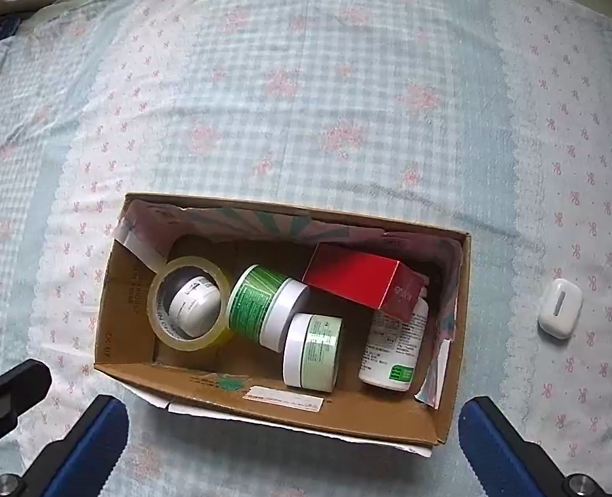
By my estimate, the spot at pixel (13, 211) is 19.8 in from the camera.
The photo places the spot at pixel (363, 25) at a depth of 17.9 in.
The z-distance from the camera to the spot at pixel (320, 74) is 17.7 in.
